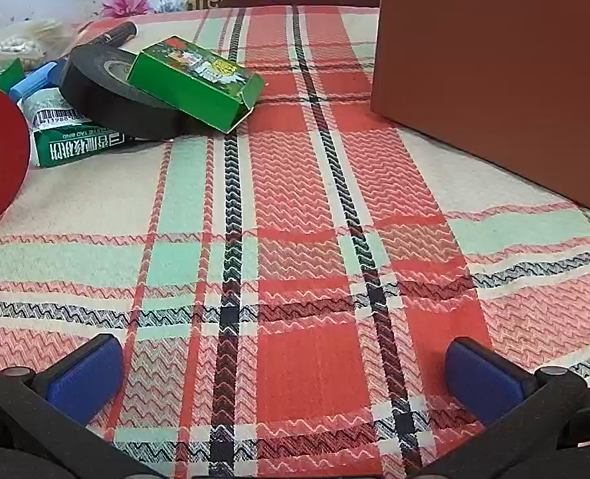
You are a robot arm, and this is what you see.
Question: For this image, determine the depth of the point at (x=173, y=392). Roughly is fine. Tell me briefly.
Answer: The point at (x=173, y=392) sits 135 mm from the camera.

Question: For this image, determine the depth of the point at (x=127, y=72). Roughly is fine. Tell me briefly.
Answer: The point at (x=127, y=72) sits 237 mm from the camera.

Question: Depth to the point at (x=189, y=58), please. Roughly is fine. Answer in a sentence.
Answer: The point at (x=189, y=58) lies at roughly 237 mm from the camera.

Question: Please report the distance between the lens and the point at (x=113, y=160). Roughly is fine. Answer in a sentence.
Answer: In camera coordinates, the point at (x=113, y=160) has a depth of 228 mm.

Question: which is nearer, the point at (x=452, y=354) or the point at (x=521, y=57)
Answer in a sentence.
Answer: Between the point at (x=452, y=354) and the point at (x=521, y=57), the lens is nearest to the point at (x=452, y=354).

